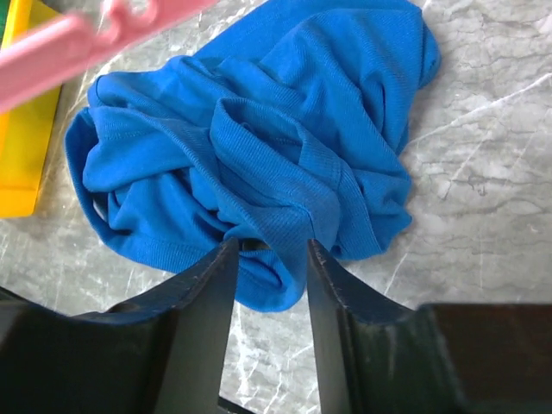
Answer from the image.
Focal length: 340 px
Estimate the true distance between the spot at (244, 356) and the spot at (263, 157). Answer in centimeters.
16.8 cm
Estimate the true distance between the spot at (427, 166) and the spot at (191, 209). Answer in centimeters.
15.5 cm
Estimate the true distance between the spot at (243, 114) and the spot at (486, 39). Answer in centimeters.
15.3 cm
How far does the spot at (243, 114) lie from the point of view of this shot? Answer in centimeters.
20.8 cm
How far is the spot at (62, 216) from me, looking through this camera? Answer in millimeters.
365 mm
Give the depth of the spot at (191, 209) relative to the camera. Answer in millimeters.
225 mm
